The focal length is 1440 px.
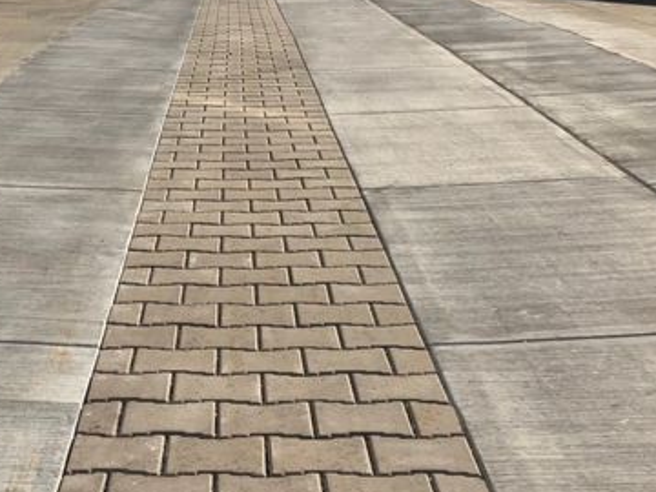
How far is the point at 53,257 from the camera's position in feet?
23.9

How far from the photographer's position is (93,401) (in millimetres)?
5293

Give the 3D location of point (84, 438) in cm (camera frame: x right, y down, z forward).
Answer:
(-84, 66, 494)

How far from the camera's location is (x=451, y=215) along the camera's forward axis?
833 cm

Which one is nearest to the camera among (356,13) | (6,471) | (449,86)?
(6,471)

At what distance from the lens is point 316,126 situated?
11.6 meters

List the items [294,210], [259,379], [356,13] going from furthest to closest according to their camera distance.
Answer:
[356,13] → [294,210] → [259,379]

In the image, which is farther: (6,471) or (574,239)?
(574,239)

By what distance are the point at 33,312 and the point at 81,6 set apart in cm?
1739

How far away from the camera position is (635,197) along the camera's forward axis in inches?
343

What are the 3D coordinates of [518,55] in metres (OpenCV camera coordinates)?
(2.06, -2.07, 15.71)

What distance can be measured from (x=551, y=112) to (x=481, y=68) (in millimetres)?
2933

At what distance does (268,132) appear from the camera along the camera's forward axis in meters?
11.3

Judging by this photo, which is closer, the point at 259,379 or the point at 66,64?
the point at 259,379

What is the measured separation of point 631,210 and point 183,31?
39.2 feet

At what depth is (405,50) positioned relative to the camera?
1650 cm

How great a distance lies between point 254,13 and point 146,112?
1093cm

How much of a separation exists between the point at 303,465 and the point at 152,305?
1.99 meters

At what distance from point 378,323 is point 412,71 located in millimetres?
8407

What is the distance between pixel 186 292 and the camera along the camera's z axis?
6.79 metres

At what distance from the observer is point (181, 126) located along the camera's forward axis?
37.7 feet

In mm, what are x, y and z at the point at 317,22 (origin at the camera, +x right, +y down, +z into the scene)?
(-145, -3194, 20548)

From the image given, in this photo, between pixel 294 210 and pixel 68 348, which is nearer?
pixel 68 348
